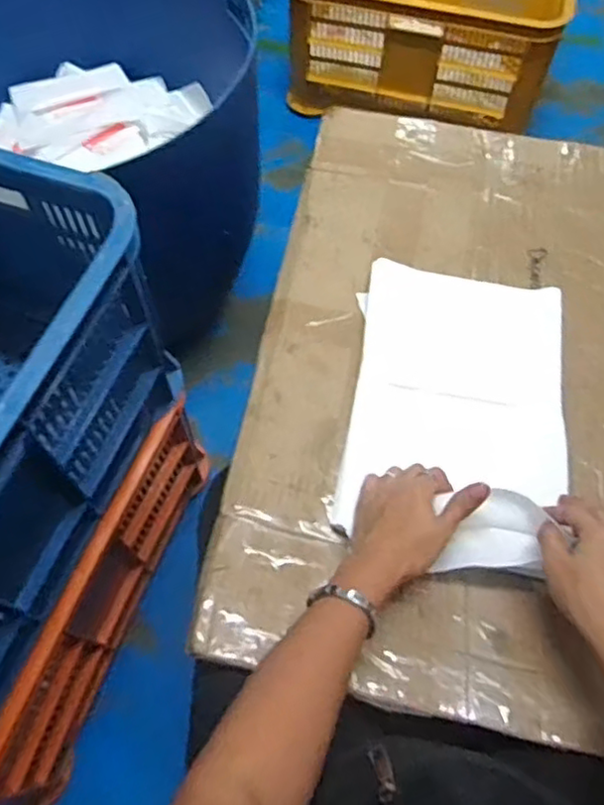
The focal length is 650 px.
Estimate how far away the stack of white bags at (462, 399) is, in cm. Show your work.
Opposite edges: (448, 276), (448, 572)
Actual span: about 29.4 cm
Span in the image = 572 - 276 = 296 px
Distance from the camera = focal length * actual span / span in the image = 650 * 29.4 / 296 = 64.6 cm
